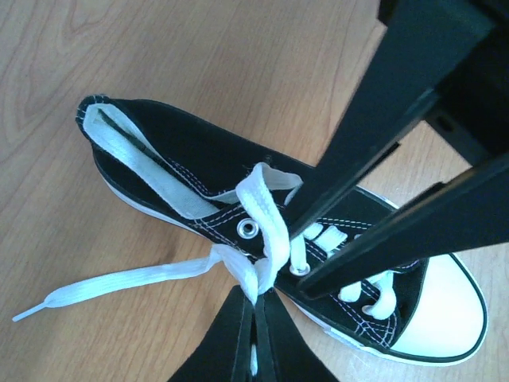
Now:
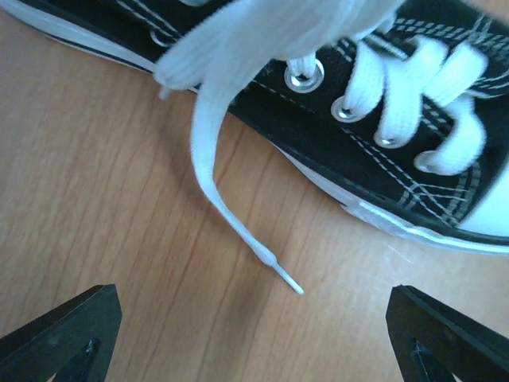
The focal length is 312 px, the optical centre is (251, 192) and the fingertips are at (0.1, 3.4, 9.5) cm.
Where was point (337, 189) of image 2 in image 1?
[317, 319]
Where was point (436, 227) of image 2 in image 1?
[377, 347]
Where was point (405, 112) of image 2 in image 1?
[354, 287]
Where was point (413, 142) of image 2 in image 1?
[359, 300]
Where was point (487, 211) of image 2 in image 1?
[404, 340]
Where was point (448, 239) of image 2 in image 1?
[386, 355]
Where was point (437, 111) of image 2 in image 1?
[370, 286]
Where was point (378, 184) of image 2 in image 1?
[342, 319]
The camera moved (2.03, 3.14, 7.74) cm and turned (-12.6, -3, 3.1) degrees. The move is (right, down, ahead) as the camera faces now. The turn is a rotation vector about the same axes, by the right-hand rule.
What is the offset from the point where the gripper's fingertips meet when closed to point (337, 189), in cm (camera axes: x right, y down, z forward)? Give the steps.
In image 1: (317, 319)
Lens distortion: small
Without the rotation = (317, 319) rotated by (12.6, 3, -3.1) degrees = (334, 242)
Parallax in y = 242 - 189 = 53 px
Pixels from centre = 242 - 192 = 50 px
Depth = (focal length × move down - pixels from centre × move ahead) / parallax = (312 × 3.14 - 50 × 7.74) / 53 = (979.68 - 387) / 53 = 592.68 / 53 = 11.2 cm
Right of the camera = (x - centre x) × depth / focal length = (337 - 251) × 11.2 / 312 = 3.1 cm
Down from the camera = (y - centre y) × depth / focal length = (189 - 192) × 11.2 / 312 = -0.1 cm
Offset = (right, down, depth) - fingertips = (3.1, -0.1, 11.2) - (0.1, 3.4, 9.5) = (3.0, -3.5, 1.7) cm
Between the fingers? no
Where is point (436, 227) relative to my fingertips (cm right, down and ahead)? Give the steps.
In image 1: (377, 347)
Lens distortion: small
Without the rotation = (377, 347) rotated by (12.6, 3, -3.1) degrees = (392, 264)
Parallax in x = 392 - 436 = -44 px
Pixels from centre = 392 - 251 = 141 px
Depth = (focal length × move right - pixels from centre × move ahead) / parallax = (312 × 2.03 - 141 × 7.74) / (-44) = (633.36 - 1091.34) / (-44) = -457.98 / (-44) = 10.4 cm
Right of the camera = (x - centre x) × depth / focal length = (436 - 251) × 10.4 / 312 = 6.2 cm
Down from the camera = (y - centre y) × depth / focal length = (227 - 192) × 10.4 / 312 = 1.2 cm
Offset = (right, down, depth) - fingertips = (6.2, 1.2, 10.4) - (0.1, 3.4, 9.5) = (6.1, -2.2, 0.9) cm
Between the fingers? no
